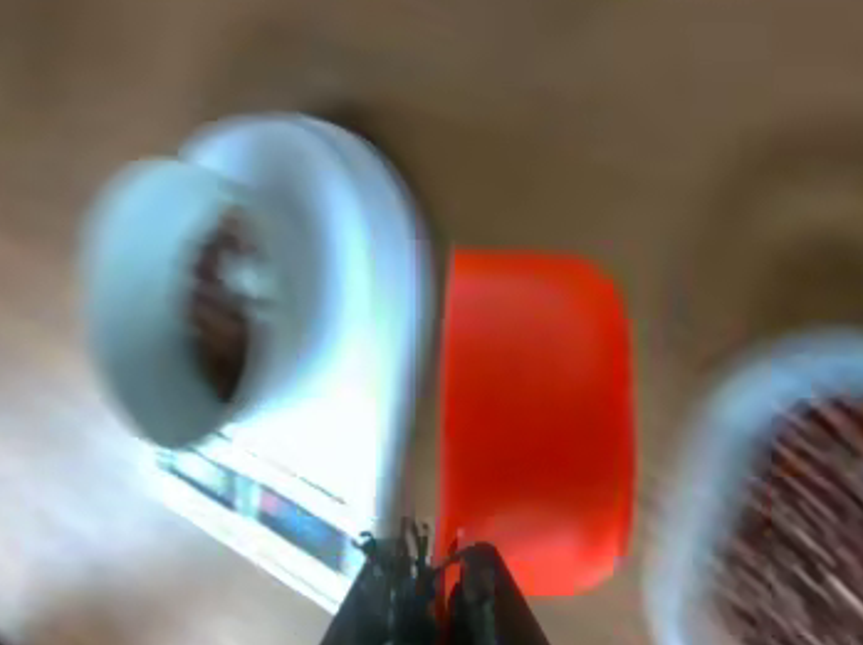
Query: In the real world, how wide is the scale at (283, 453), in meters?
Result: The scale at (283, 453): about 0.153 meters.
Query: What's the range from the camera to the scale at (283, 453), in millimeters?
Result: Looks like 383 millimeters.
